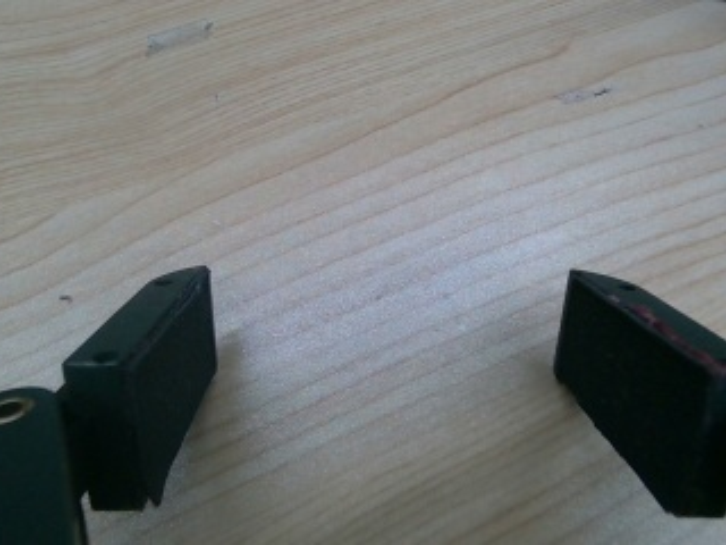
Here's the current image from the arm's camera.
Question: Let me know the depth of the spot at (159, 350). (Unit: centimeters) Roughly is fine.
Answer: 7

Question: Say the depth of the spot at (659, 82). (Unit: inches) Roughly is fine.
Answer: 6

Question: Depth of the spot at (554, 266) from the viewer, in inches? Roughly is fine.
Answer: 5

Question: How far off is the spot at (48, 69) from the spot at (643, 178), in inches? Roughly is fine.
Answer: 7

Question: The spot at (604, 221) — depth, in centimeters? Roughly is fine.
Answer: 13

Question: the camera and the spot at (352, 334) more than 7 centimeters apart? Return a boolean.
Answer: True

